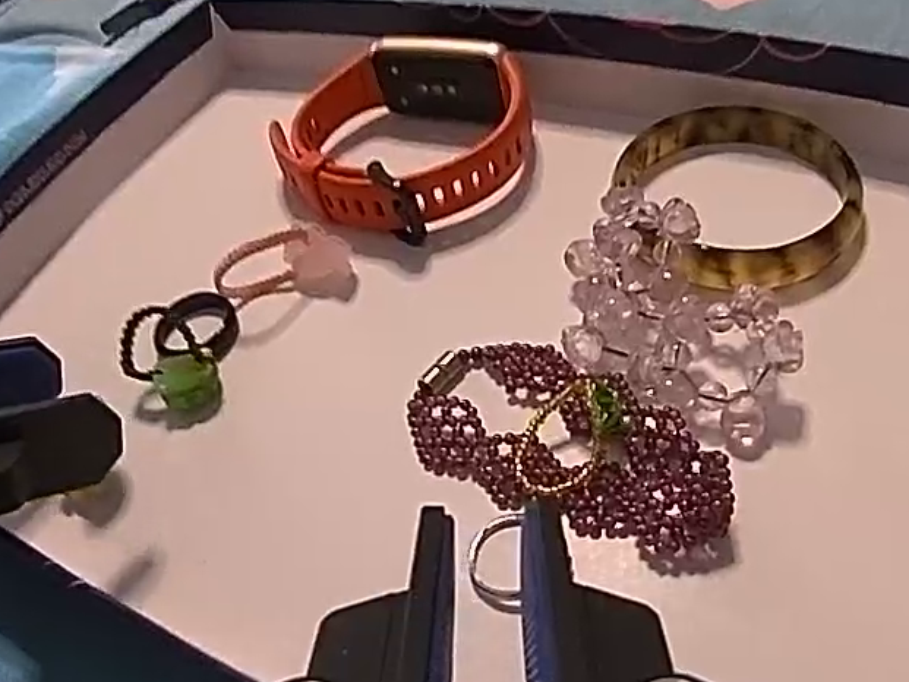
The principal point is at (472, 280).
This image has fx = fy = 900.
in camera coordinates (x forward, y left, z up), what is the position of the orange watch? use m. (0.244, 0.002, 0.064)
